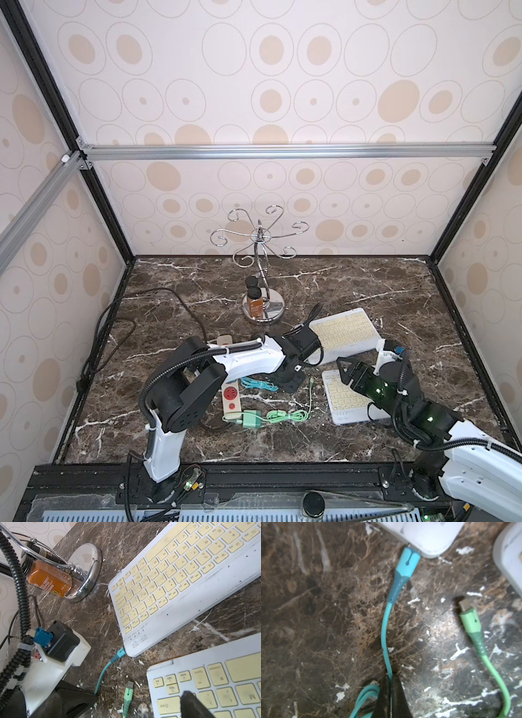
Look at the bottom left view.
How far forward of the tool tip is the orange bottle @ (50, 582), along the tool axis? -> roughly 274 mm
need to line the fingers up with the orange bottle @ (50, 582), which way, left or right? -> left
